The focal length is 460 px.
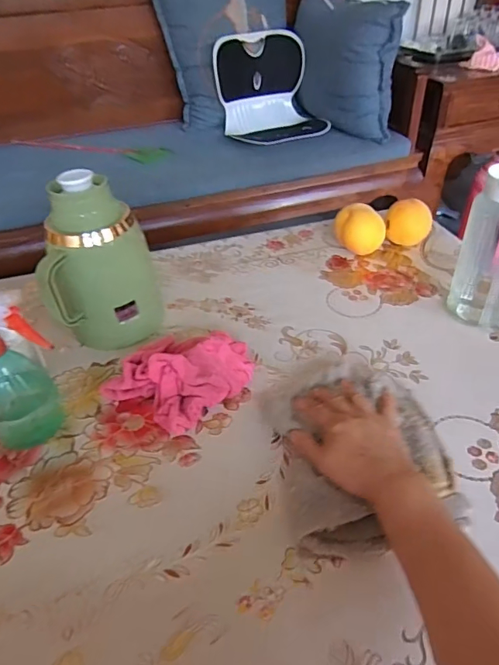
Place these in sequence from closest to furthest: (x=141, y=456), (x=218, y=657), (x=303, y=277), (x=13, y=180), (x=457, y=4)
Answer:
(x=218, y=657)
(x=141, y=456)
(x=303, y=277)
(x=13, y=180)
(x=457, y=4)

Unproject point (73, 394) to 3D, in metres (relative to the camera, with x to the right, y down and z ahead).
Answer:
(-0.226, 0.080, 0.592)

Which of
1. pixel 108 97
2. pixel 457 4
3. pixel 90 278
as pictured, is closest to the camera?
pixel 90 278

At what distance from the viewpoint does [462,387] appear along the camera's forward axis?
0.563 metres

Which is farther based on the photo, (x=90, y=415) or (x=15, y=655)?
(x=90, y=415)

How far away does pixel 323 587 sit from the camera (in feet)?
1.302

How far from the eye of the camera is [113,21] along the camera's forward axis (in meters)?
1.618

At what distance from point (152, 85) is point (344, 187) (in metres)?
0.889

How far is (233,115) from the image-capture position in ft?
5.641

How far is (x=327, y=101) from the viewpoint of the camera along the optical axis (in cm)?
164.6

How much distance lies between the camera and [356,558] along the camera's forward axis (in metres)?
0.410

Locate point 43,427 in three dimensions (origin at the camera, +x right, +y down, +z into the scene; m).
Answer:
(-0.240, 0.110, 0.533)

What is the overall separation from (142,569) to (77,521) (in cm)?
8.9

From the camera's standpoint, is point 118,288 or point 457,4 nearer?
point 118,288

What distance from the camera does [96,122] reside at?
5.848 feet

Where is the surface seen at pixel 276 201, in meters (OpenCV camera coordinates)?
(0.088, -0.433, 1.513)

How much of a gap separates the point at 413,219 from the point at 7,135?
1614mm

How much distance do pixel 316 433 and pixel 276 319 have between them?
237 mm

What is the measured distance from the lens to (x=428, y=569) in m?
0.330

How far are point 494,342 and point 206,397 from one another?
1.293 ft

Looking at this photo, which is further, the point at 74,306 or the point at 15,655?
the point at 74,306

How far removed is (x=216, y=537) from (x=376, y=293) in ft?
1.472

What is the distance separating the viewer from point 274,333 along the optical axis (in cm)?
66.3
